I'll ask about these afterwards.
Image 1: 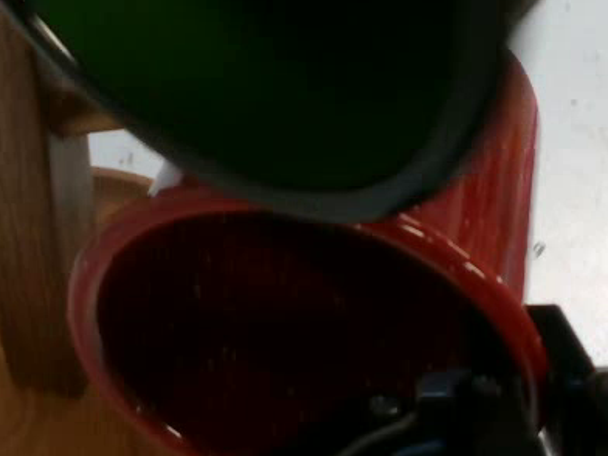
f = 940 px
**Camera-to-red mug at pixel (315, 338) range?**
8.7 inches.

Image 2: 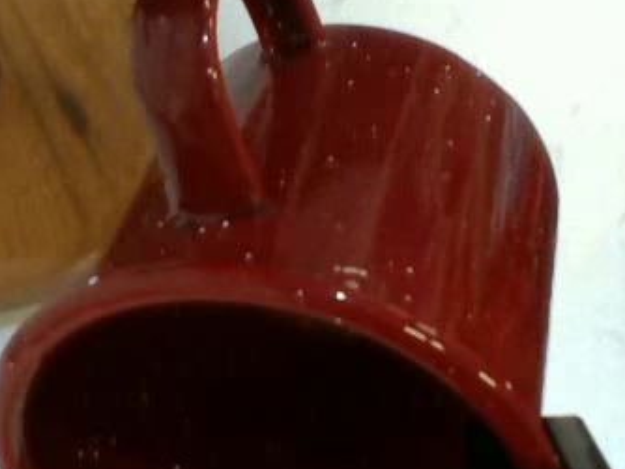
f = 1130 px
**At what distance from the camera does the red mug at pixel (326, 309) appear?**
5.6 inches.

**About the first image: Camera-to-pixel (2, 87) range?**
7.3 inches.

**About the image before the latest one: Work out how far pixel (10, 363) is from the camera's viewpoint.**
11.8 inches.

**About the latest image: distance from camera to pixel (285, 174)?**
6.5 inches.

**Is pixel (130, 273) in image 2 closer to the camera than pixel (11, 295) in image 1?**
Yes.

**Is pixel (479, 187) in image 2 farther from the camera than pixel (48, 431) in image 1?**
No.

